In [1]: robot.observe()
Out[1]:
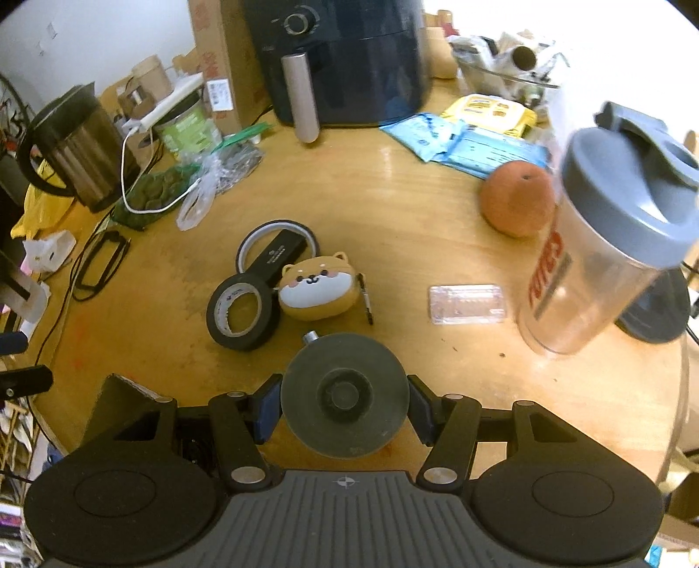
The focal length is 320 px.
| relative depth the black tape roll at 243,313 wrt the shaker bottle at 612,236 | 20.4 cm. |
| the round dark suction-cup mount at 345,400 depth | 13.0 cm. |
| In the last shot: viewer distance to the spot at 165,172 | 43.6 cm. |
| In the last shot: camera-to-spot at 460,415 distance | 8.4 cm. |
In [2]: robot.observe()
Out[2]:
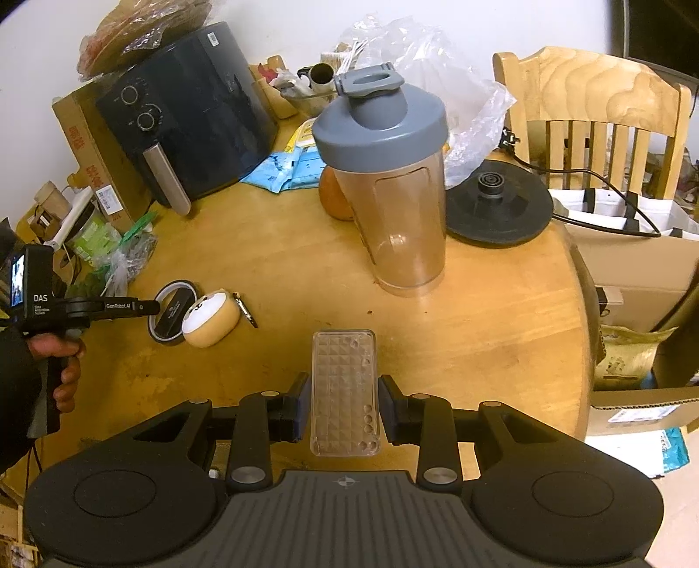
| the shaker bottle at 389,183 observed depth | 19.6 cm. |
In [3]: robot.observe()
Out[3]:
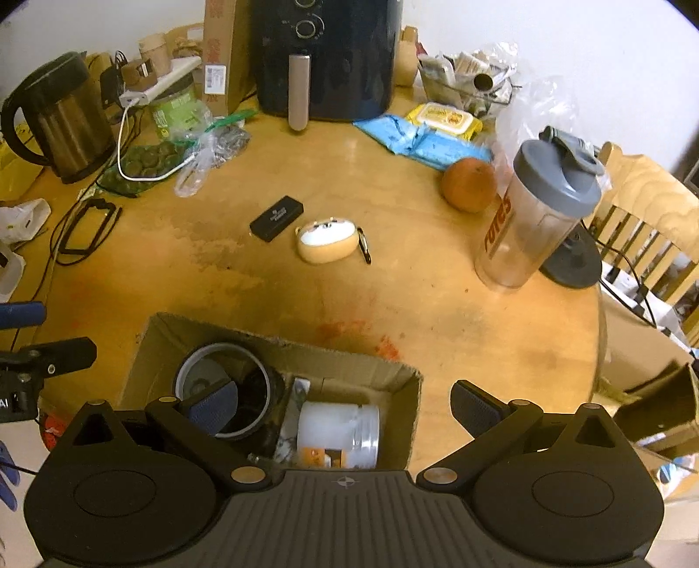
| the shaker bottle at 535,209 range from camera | 25.1 cm. |
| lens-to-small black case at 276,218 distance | 39.1 cm. |
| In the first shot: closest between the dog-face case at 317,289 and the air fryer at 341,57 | The dog-face case. |
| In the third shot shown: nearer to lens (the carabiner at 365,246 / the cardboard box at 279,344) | The cardboard box. |
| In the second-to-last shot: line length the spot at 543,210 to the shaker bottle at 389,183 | 21.9 cm. |
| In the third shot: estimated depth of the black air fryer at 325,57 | 41.2 cm. |
